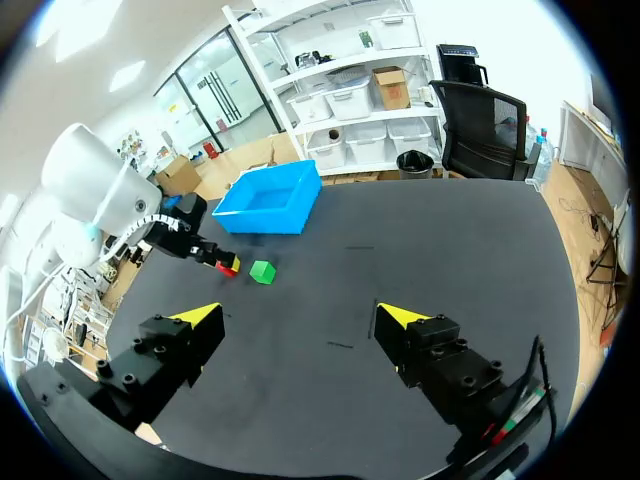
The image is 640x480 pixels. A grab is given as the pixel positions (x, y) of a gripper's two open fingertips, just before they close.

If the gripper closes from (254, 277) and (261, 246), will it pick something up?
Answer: No

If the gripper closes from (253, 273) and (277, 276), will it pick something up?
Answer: No

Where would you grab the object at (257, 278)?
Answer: [[264, 257], [268, 293]]

